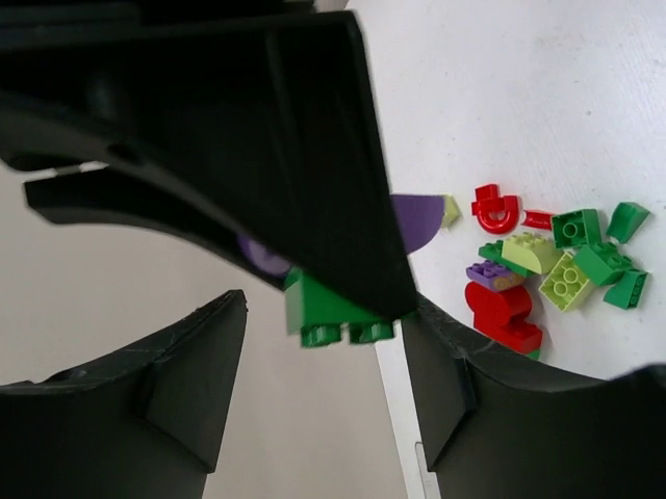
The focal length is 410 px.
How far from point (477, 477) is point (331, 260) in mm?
56

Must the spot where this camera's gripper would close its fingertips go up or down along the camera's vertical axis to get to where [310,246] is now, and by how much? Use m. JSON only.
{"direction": "up", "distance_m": 0.018}

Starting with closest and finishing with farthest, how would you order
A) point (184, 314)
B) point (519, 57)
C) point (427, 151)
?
point (519, 57)
point (427, 151)
point (184, 314)

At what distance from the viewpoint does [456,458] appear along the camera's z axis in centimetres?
8.4

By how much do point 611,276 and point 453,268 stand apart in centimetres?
21.3

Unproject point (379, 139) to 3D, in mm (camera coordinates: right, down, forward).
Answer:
(11, -30, 106)

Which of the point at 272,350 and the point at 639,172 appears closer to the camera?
the point at 639,172

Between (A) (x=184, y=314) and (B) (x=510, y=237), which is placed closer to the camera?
(B) (x=510, y=237)

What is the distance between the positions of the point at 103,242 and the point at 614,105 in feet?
2.031

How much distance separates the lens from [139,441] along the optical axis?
75 mm

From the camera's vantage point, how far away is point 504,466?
65 mm

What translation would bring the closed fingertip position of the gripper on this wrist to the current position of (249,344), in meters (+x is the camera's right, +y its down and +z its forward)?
(-0.125, 0.119, 0.464)

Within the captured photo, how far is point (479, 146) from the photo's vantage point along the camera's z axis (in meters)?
0.471

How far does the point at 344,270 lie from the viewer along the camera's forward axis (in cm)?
10.4

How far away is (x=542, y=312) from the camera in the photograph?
410 mm

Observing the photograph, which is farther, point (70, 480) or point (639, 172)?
point (639, 172)

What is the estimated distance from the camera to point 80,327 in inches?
20.76

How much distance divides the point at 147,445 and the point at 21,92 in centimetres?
8.0

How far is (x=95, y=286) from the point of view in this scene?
1.806ft

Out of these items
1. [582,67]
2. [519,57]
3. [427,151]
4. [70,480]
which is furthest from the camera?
[427,151]

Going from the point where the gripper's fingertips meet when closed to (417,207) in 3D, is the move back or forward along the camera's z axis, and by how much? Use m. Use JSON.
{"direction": "back", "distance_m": 0.021}

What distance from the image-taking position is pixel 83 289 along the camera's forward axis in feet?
1.783

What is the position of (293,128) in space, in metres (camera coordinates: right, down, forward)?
(-0.011, -0.032, 0.104)

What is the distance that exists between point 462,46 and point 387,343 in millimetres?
442

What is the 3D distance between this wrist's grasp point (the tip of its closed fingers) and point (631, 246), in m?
0.310

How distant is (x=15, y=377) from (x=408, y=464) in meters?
0.553

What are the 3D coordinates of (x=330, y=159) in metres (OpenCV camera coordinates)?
(-0.001, -0.025, 0.107)
